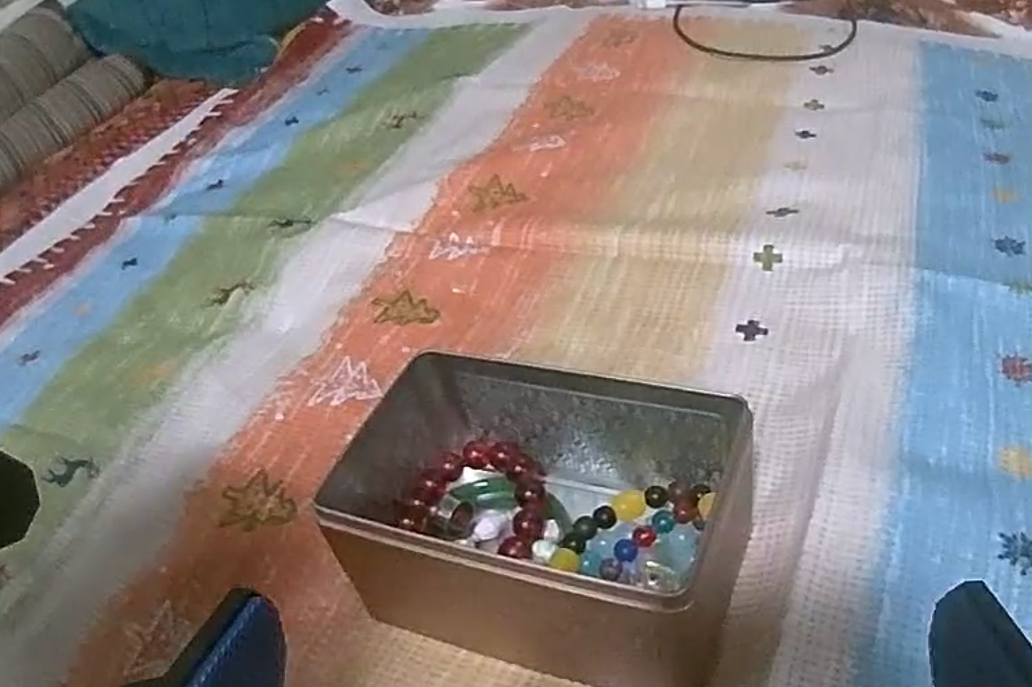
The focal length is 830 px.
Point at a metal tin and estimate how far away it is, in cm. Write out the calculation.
Pixel: (589, 427)
Edge pixels: (499, 657), (566, 372)
Apparent span = √((566 − 499)² + (657 − 372)²) = 293 px
Physical span ≈ 11.2 cm
Depth = focal length × physical span / apparent span = 830 × 11.2 / 293 = 31.7 cm
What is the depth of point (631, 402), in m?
0.316
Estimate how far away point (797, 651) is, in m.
0.278
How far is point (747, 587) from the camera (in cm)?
30.9
